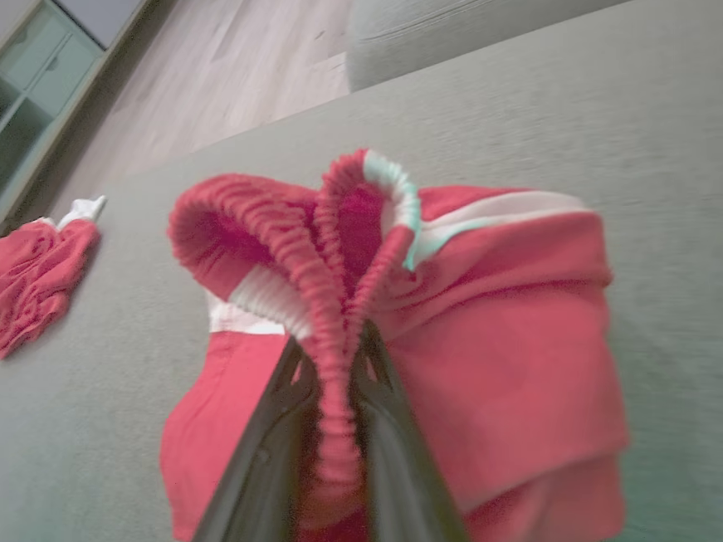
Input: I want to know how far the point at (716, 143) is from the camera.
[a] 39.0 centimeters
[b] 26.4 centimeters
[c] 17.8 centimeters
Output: c
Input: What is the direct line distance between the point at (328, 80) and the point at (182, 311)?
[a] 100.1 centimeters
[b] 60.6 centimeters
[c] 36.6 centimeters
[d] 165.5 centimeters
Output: a
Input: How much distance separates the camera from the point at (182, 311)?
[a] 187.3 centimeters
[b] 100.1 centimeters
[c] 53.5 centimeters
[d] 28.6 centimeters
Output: d
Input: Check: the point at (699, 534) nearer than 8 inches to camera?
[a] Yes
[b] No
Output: a
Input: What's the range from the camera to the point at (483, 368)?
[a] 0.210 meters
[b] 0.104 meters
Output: b
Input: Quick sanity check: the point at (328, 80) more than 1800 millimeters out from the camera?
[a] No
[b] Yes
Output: a
